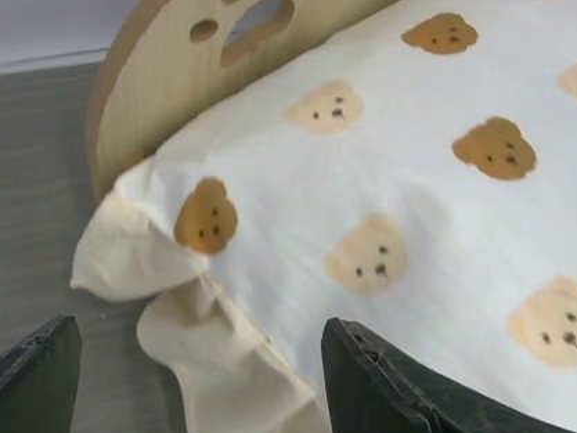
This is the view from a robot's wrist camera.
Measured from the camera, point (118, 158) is 0.325 m away.
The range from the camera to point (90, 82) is 0.498 m.
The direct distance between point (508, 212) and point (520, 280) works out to 0.031 m.
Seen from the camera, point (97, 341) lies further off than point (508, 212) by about 0.130 m.
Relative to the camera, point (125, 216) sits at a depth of 0.301 m.
